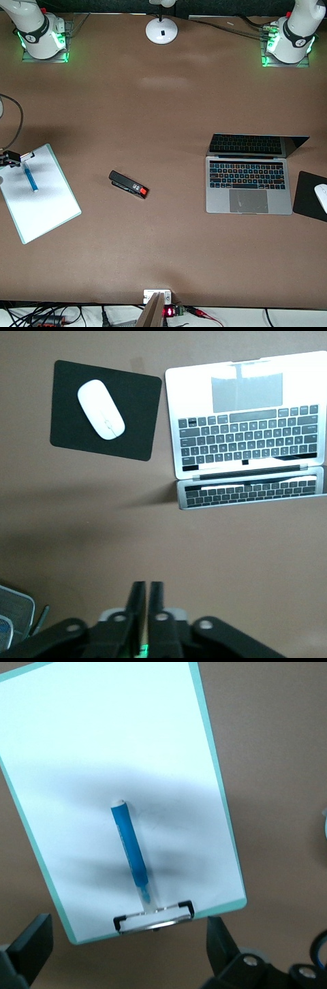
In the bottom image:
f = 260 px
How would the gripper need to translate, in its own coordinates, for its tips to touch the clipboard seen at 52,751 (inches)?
Left 3.5 in, up 4.9 in, forward 5.0 in
